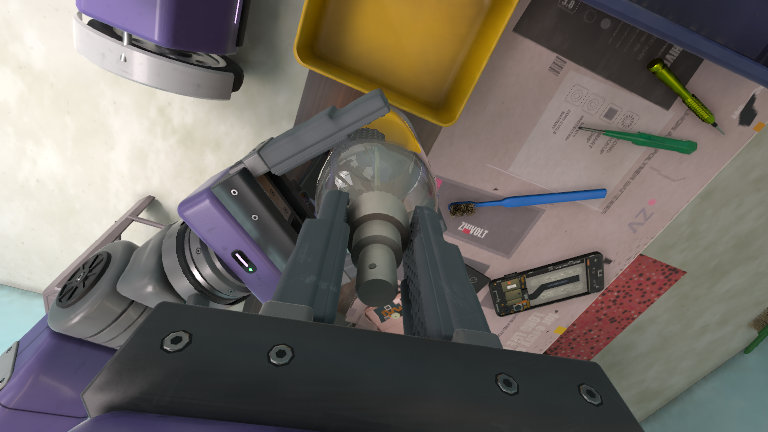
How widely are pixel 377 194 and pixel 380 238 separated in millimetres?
28

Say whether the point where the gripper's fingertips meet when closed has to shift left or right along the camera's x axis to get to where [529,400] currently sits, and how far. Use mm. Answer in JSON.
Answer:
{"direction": "right", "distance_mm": 31}

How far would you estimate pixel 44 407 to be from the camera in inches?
7.99

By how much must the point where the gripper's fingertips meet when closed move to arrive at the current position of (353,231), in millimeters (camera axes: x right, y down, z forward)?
(-10, 3, -16)

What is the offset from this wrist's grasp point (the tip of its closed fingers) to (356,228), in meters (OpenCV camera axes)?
(-0.008, 0.002, -0.016)

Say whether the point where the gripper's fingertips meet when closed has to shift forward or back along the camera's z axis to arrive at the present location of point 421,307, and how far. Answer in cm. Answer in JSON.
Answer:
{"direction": "back", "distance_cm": 4.6}

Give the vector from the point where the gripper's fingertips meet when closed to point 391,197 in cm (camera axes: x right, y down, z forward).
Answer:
(0.7, -1.2, -0.7)

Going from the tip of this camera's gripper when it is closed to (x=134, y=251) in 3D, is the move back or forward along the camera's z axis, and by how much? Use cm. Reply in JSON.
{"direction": "forward", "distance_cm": 6.7}

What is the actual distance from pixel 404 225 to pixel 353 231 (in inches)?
0.87

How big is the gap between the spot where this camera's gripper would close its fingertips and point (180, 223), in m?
0.138

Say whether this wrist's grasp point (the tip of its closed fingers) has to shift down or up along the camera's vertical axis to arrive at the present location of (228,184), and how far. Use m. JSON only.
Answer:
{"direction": "up", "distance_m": 0.021}

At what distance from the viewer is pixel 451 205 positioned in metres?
0.384

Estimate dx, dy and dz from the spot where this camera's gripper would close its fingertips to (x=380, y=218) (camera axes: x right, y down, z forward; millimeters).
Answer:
(2, -3, -19)

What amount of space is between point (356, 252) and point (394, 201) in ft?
0.105

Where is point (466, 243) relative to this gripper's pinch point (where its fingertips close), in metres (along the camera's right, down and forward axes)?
(0.112, 0.032, 0.266)

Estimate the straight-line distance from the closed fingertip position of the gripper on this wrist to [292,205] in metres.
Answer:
0.092

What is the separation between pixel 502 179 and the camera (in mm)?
376

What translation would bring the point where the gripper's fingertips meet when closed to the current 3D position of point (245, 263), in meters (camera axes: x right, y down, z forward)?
(-0.082, 0.025, 0.042)

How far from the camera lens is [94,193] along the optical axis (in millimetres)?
1202

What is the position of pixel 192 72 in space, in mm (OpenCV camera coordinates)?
(-432, -324, 719)
